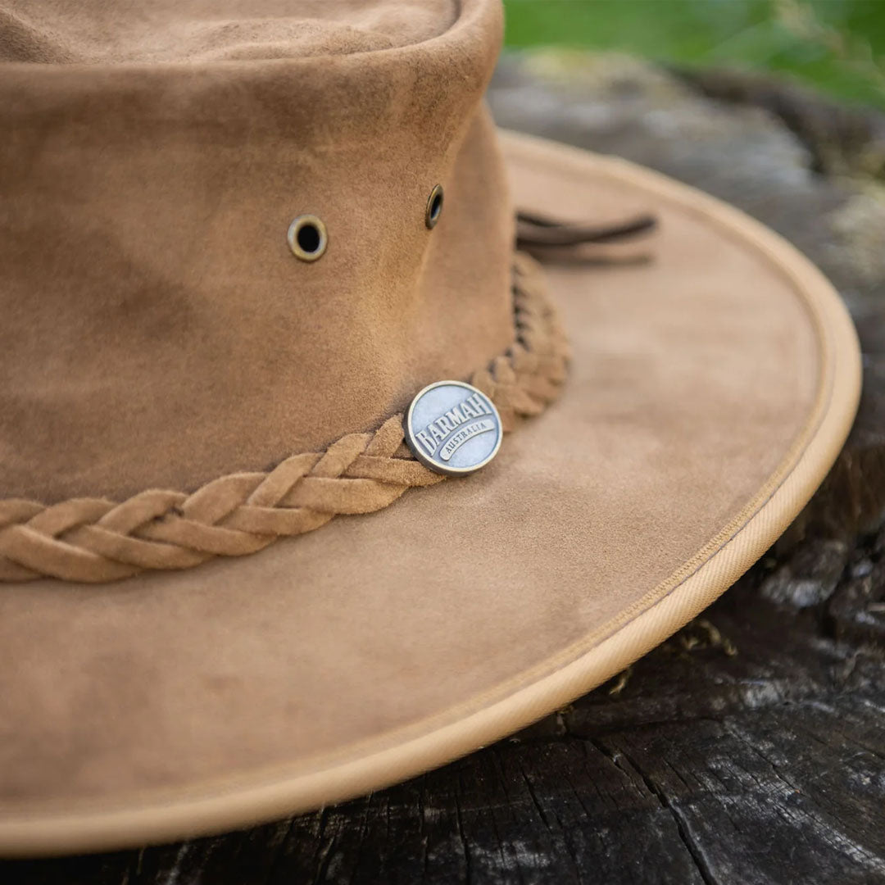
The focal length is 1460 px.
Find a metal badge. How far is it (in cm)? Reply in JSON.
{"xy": [453, 428], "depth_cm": 32.4}
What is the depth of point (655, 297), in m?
0.41
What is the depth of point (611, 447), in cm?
34.4
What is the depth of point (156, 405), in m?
0.30
